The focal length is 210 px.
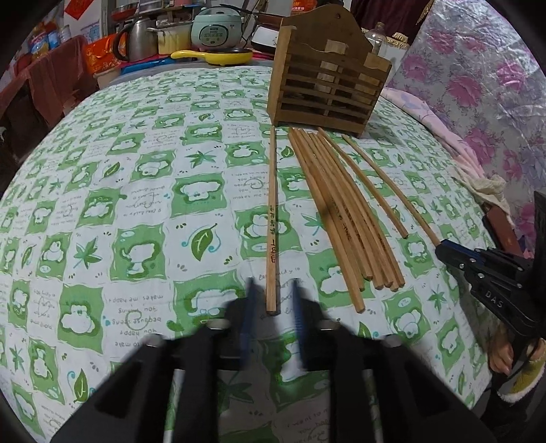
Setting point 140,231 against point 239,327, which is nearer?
point 239,327

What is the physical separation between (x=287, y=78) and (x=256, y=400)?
293 millimetres

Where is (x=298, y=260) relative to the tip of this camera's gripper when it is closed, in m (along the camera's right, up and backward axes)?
(0.017, 0.015, -0.013)

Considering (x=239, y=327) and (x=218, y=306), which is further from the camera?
(x=218, y=306)

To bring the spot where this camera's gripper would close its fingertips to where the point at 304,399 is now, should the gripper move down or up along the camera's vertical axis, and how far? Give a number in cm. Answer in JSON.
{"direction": "down", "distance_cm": 6.0}

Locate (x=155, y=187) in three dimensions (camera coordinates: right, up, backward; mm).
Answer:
(-102, 38, -156)

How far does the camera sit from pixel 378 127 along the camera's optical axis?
0.324m

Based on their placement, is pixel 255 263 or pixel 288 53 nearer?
pixel 255 263

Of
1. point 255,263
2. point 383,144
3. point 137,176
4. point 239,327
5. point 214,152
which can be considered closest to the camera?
point 239,327

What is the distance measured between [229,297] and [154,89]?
0.426 metres

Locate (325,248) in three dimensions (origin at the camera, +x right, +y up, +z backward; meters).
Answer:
(0.038, -0.012, -0.154)

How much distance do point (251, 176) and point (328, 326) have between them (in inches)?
5.69

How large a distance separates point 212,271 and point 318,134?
21.9 cm

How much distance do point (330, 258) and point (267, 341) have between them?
0.076 meters

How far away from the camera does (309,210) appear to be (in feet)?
0.565

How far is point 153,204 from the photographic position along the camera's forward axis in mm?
146

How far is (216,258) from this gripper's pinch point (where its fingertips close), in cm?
4.1

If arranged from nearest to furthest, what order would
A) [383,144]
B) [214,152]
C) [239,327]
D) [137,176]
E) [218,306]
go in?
[239,327], [218,306], [137,176], [214,152], [383,144]

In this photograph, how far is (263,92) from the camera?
1.062 feet

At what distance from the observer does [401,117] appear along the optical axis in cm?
42.8

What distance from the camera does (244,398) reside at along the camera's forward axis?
8.6 cm

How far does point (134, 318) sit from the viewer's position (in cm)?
9.7

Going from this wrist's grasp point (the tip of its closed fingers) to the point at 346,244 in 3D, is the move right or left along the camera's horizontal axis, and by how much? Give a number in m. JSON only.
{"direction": "right", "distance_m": 0.056}

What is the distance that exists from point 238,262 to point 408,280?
141 millimetres

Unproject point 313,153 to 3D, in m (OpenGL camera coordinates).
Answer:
(0.045, 0.090, -0.224)

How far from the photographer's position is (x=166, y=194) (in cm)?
15.4

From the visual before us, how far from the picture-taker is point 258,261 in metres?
0.138
